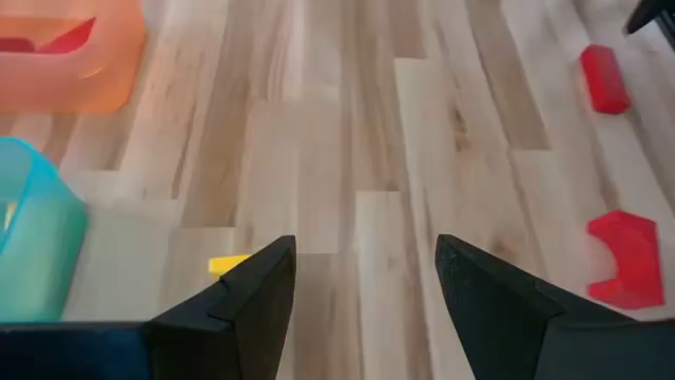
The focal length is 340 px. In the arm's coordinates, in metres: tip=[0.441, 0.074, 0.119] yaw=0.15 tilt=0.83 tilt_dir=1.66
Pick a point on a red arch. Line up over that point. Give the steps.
Red arch: at (624, 259)
Spot straight below the gripper: (343, 313)
Error right in the picture ≈ 0.203 m
Error up in the picture ≈ 0.037 m
Picture right, in the arm's axes = (cos(yaw), sin(yaw)) = (cos(0.15), sin(0.15)) = (0.989, 0.149)
Picture up, in the arm's axes = (-sin(yaw), cos(yaw)) = (-0.149, 0.989)
Move = error right * picture right + error up * picture up = 0.203 * (0.989, 0.149) + 0.037 * (-0.149, 0.989) = (0.195, 0.067) m
New position = tip + move = (0.441, 0.074) + (0.195, 0.067) = (0.636, 0.141) m
Distance to move = sqrt(0.195^2 + 0.067^2) = 0.206 m
Lined up already (within 0.02 m)? 0.206 >= 0.02, so no
